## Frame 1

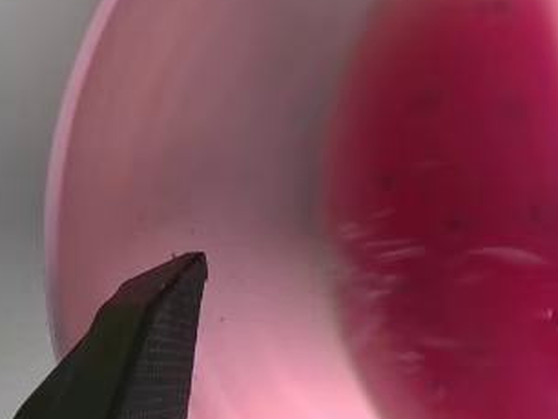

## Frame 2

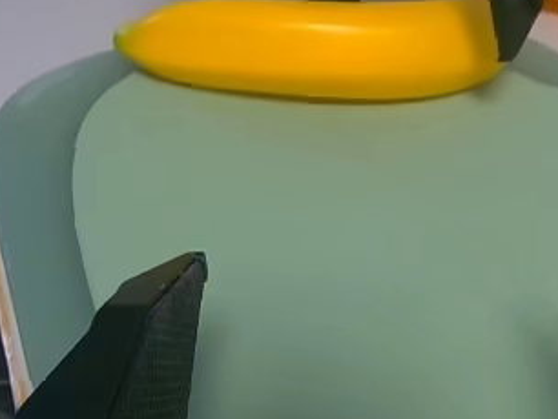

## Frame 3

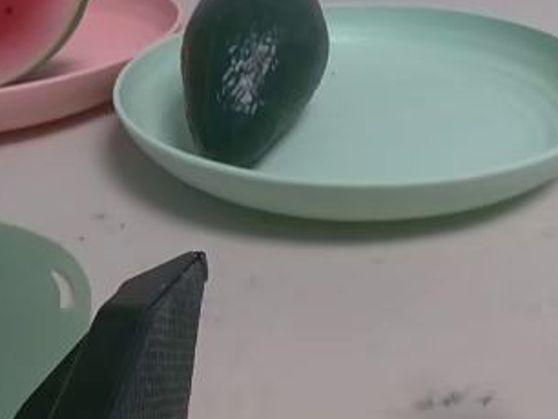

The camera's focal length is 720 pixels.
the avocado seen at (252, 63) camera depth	24.9 cm
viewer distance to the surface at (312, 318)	19.6 cm
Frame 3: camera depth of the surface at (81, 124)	31.0 cm
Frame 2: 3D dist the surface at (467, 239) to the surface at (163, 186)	9.3 cm
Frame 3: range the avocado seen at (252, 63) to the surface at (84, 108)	9.1 cm
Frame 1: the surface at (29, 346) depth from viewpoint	14.6 cm
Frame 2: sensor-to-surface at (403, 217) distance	21.0 cm
